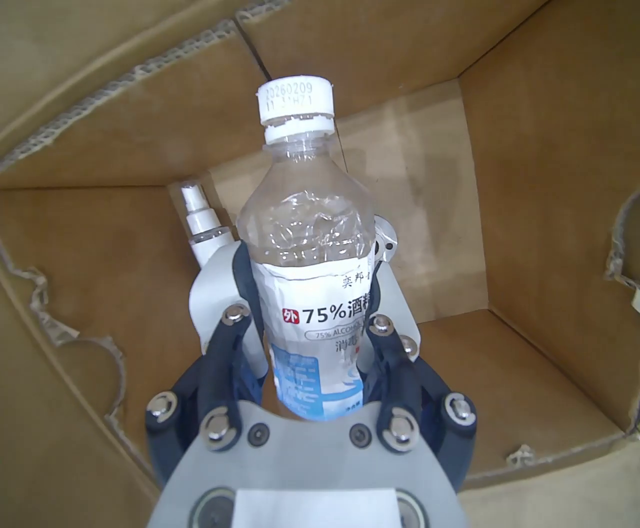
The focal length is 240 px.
[request] In this image, which is closer: the surface at [458, 115] or the surface at [466, 321]?
A: the surface at [458, 115]
B: the surface at [466, 321]
[reply] A
[request] What's the depth of the small spray bottle located at [202, 231] in this frame?
A: 12.2 inches
B: 17.2 inches
C: 8.7 inches
[reply] C
[request] What distance is the surface at [234, 335] from the camera at?
A: 6.8 inches
B: 14.4 inches
C: 3.2 inches
[reply] C
[request] Distance of the surface at [348, 311] from the lens?
A: 4.1 inches
B: 8.5 inches
[reply] A
[request] For this image, is the surface at [288, 215] less than 1 inch away from the camera?
A: Yes
B: No
[reply] B
[request] For this image, determine the depth of the surface at [280, 151].
A: 2.3 inches
B: 3.8 inches
[reply] B
[request] How far does the camera sit from the surface at [330, 291]?
A: 5.6 inches
B: 2.6 inches
C: 3.8 inches
[reply] C
